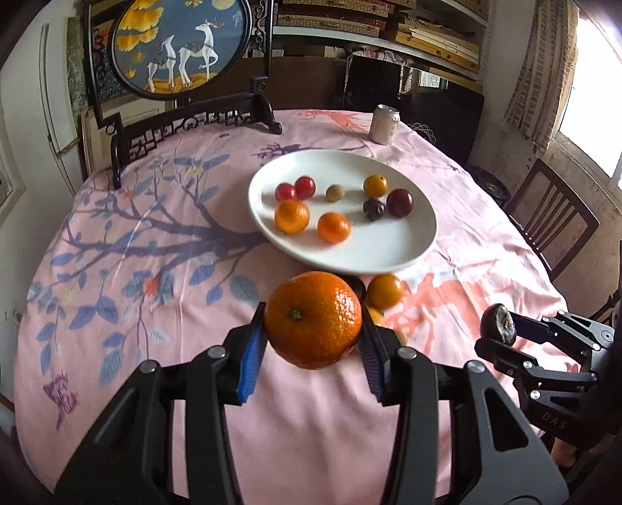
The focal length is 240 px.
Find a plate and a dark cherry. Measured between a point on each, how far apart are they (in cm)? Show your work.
Plate: pixel (389, 244), depth: about 28.9 cm
Dark cherry: pixel (398, 200), depth: about 30.9 cm
Difference in the image plane: about 6.4 cm
Depth difference = 30.9 - 28.9 = 2.0 cm
Straight-line distance = sqrt(difference in the image plane^2 + depth difference^2) = sqrt(6.4^2 + 2.0^2) = 6.7 cm
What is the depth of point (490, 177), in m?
1.196
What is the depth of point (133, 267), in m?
0.234
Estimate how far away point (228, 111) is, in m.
0.464
